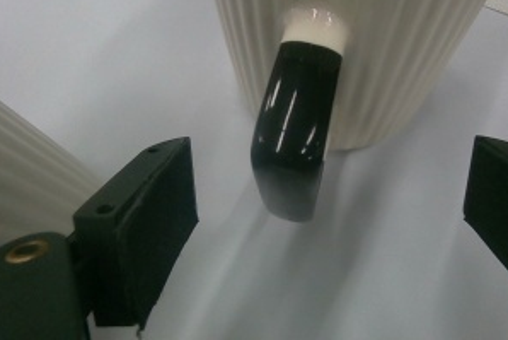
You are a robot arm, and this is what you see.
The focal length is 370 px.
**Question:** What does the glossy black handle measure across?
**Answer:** 0.014 m.

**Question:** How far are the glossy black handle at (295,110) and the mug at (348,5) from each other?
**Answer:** 0.027 m.

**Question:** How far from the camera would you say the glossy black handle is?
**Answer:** 0.074 m.

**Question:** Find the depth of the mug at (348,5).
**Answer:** 0.080 m.

